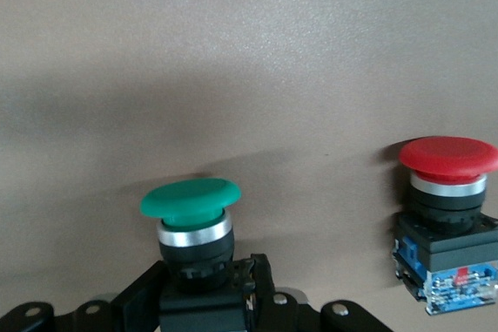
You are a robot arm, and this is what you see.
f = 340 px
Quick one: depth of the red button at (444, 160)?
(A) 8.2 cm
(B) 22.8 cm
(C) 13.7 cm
C
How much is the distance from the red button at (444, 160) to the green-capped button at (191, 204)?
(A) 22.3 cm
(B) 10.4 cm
B
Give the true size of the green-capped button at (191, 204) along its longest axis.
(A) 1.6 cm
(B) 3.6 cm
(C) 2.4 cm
B
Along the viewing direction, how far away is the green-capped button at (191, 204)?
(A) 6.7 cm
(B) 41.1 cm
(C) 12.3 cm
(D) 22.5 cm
C
